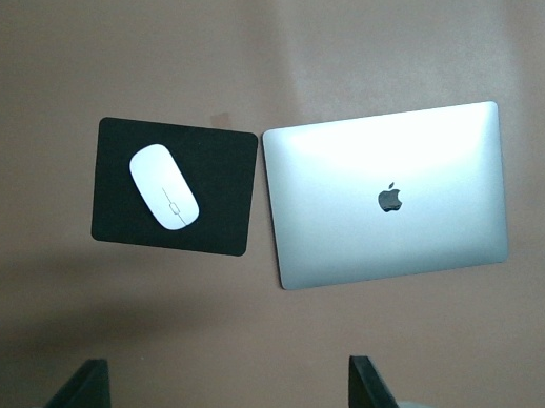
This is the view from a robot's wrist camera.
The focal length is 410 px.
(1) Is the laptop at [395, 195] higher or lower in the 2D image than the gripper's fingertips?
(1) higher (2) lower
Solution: 1
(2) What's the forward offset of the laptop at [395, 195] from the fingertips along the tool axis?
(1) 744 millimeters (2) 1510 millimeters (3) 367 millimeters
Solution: 3
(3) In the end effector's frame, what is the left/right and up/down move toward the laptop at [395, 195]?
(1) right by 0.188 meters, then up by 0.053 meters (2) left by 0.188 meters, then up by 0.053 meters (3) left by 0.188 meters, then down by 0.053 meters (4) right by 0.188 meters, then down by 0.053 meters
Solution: 1
